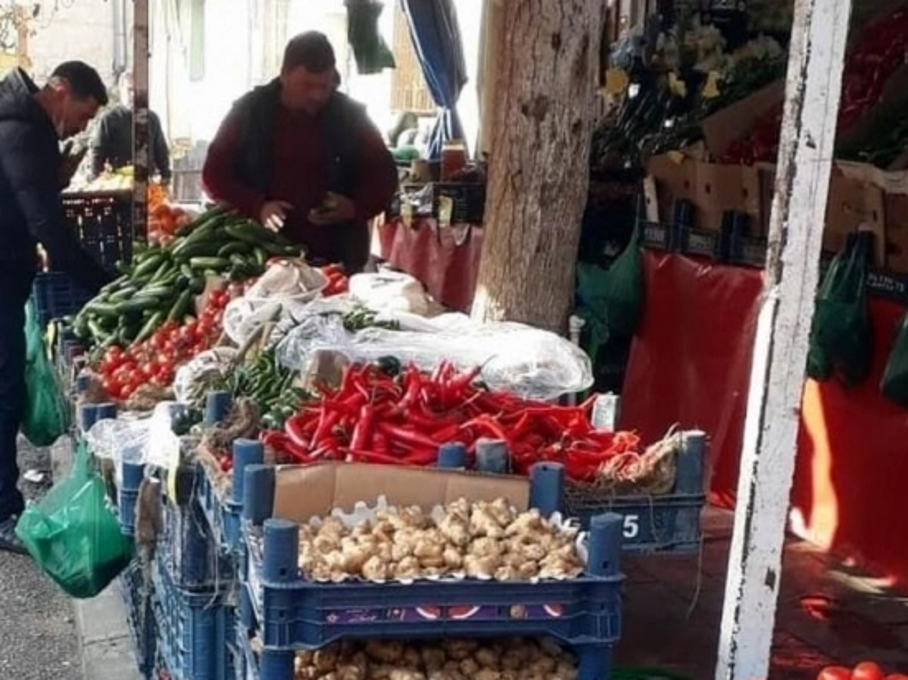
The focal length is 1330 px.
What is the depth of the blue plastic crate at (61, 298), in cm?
685.9
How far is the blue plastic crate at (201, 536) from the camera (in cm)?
352.5
